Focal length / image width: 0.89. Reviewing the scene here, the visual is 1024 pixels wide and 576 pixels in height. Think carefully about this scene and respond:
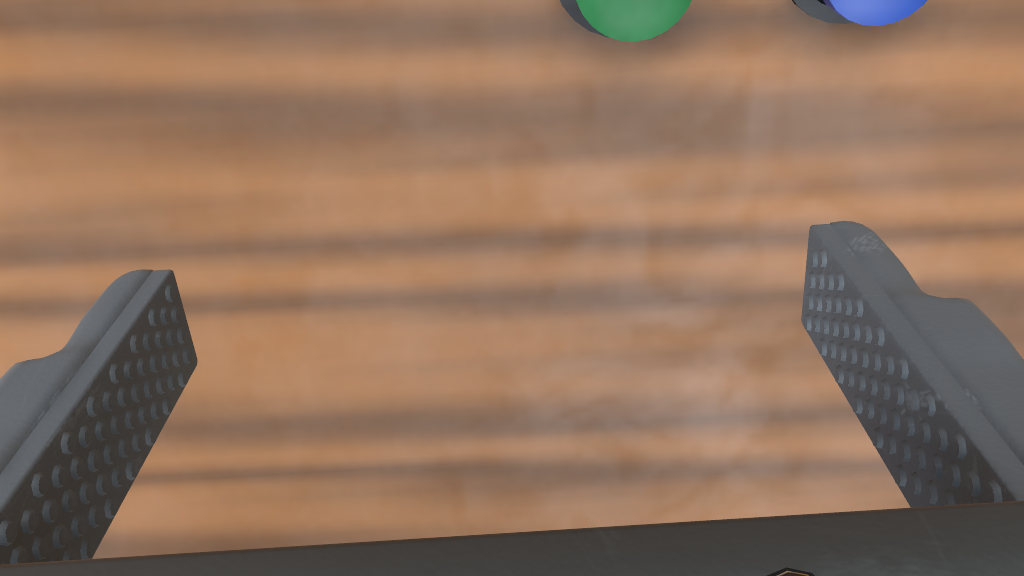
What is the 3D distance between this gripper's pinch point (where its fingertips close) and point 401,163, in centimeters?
11.3

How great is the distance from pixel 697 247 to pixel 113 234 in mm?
178

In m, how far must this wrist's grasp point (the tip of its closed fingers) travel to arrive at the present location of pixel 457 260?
0.119

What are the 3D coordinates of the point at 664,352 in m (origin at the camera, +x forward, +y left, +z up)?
(0.298, -0.050, -0.021)

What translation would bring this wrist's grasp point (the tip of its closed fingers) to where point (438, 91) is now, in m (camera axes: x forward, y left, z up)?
(0.093, 0.017, 0.057)

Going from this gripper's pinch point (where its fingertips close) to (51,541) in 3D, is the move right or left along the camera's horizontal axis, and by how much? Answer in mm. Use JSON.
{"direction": "left", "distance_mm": 55}

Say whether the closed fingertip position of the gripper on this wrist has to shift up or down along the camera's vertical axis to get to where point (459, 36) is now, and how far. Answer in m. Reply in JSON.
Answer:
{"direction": "up", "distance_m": 0.070}

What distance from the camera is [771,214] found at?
0.276m

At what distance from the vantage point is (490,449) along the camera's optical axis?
0.316 metres

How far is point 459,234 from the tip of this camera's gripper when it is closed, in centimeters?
11.6

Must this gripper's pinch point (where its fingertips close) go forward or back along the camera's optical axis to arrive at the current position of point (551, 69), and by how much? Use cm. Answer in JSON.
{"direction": "forward", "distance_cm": 9.0}

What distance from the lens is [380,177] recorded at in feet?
0.880

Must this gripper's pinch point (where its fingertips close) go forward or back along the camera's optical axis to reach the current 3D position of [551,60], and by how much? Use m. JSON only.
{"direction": "forward", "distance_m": 0.089}

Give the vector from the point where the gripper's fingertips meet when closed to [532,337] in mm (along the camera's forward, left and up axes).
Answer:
(131, -10, -15)

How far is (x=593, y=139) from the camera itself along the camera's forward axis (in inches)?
10.39

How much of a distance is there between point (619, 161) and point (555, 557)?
20.4 centimetres

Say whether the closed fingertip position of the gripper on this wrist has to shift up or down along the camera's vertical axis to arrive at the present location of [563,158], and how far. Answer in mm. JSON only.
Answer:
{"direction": "up", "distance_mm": 39}

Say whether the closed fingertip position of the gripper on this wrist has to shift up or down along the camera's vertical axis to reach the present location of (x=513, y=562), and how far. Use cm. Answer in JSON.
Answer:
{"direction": "down", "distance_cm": 2.1}

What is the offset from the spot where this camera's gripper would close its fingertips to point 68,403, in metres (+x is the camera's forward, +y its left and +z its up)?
(-0.040, 0.057, -0.014)
